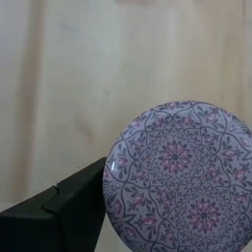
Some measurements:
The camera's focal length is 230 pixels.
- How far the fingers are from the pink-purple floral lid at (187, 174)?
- roughly 3.0 centimetres
